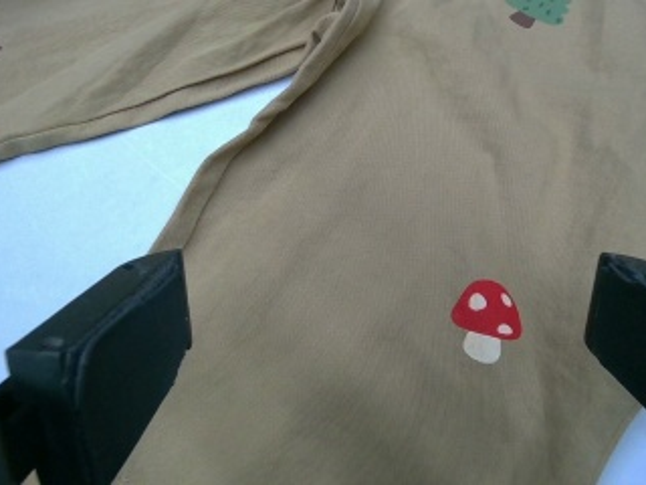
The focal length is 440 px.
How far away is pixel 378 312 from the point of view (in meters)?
0.146

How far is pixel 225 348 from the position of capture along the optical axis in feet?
0.473

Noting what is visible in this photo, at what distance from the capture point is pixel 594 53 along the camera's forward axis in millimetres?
194

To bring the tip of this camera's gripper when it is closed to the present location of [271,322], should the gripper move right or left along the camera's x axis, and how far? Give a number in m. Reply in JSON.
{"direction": "left", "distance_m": 0.033}

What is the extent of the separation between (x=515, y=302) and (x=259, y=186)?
102 millimetres

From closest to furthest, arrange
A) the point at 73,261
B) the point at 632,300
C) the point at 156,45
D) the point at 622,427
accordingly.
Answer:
the point at 632,300 → the point at 622,427 → the point at 73,261 → the point at 156,45

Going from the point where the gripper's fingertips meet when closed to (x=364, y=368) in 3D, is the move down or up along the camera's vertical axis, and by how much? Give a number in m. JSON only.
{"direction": "down", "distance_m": 0.033}

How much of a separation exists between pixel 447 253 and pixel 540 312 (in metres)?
0.036

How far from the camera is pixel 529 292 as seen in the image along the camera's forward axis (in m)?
0.145

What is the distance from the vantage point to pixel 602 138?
0.566ft

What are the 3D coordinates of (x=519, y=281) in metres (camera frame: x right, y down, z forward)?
(0.068, 0.014, 0.146)

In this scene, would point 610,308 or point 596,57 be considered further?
point 596,57

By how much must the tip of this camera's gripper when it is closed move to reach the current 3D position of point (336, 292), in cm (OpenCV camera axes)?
(-1.1, 1.1, 3.9)

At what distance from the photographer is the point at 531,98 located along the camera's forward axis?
7.28 inches

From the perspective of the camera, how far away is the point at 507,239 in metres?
0.155

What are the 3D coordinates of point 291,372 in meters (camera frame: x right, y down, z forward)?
(-0.010, 0.041, 0.139)

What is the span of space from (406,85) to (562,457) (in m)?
0.152

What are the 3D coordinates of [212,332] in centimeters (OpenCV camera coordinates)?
(-3.6, 3.0, 14.7)

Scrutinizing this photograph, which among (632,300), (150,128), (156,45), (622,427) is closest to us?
(632,300)

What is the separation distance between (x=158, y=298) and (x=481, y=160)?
138mm

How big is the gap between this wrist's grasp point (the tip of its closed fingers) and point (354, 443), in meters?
0.055

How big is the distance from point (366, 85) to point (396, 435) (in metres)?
0.142

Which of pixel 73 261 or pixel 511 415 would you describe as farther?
pixel 73 261

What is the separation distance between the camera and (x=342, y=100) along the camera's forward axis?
0.190 m

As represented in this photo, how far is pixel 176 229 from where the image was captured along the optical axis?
0.165 meters

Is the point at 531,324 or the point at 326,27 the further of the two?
the point at 326,27

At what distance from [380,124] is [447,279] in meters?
0.073
